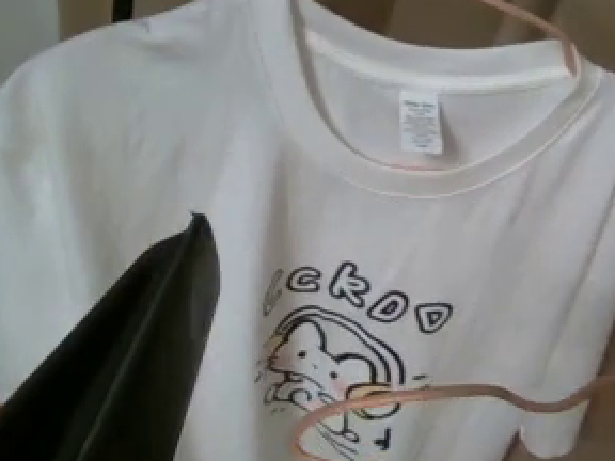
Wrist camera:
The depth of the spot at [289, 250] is 54.0 centimeters.
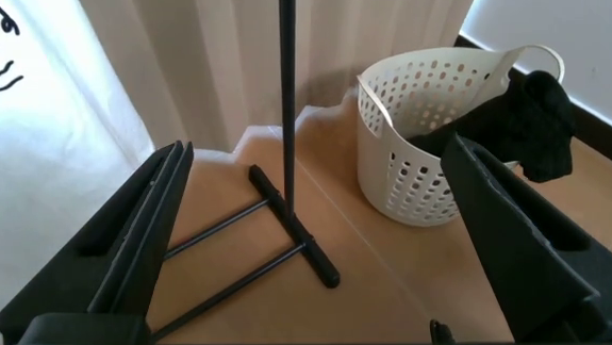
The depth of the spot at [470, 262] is 90.3 centimeters.
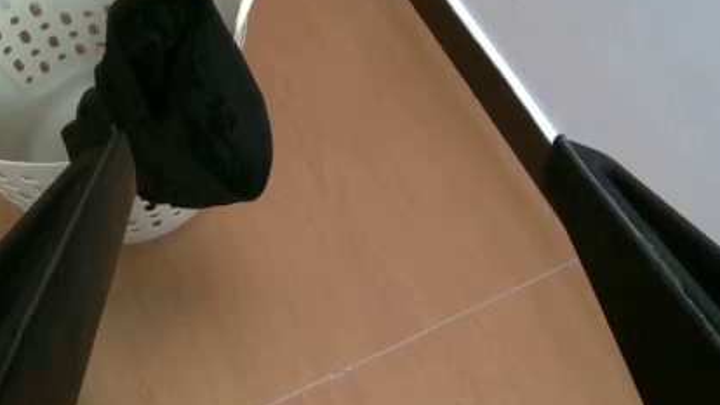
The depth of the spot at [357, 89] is 98.9 centimeters.
